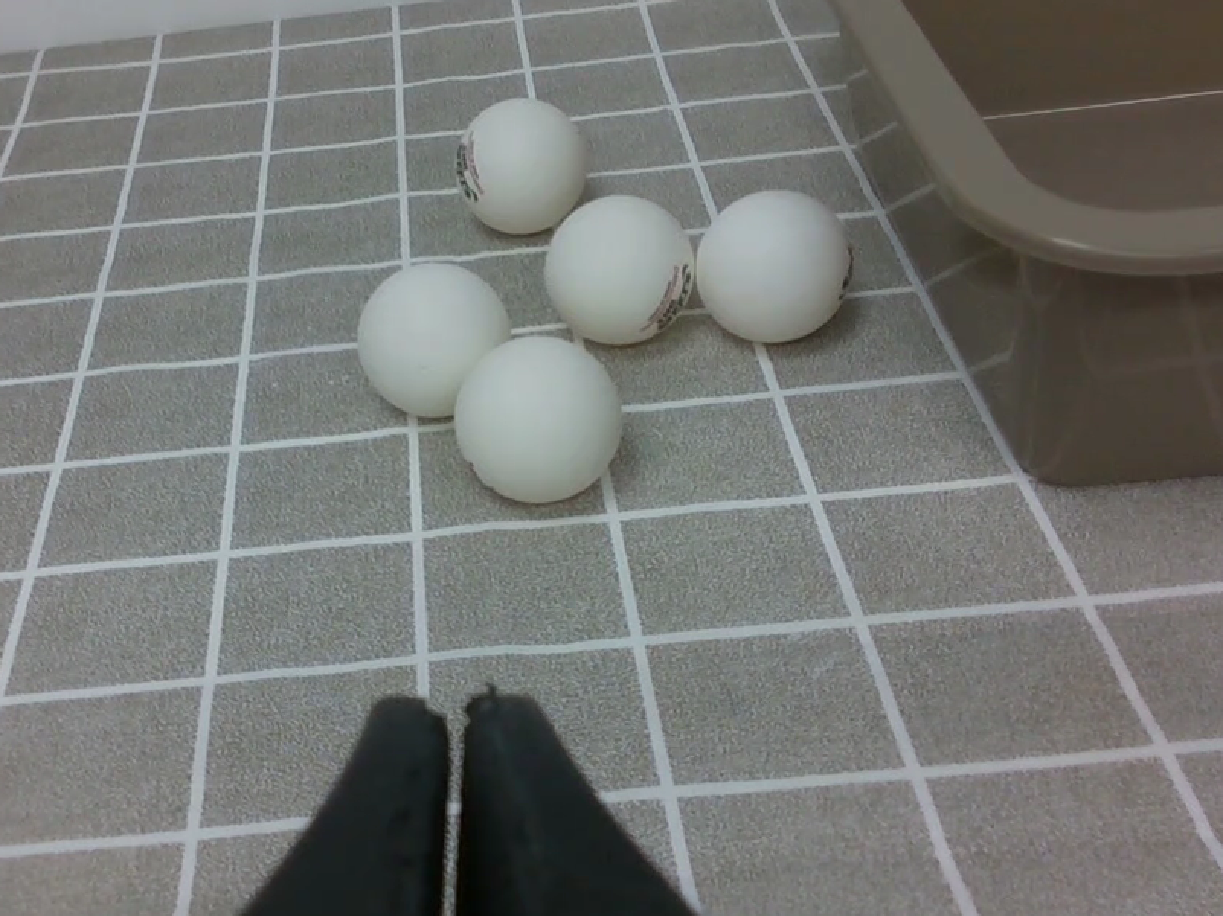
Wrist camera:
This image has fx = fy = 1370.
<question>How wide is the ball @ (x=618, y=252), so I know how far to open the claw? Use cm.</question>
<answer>4.0 cm</answer>
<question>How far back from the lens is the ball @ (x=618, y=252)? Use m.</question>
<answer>0.359 m</answer>
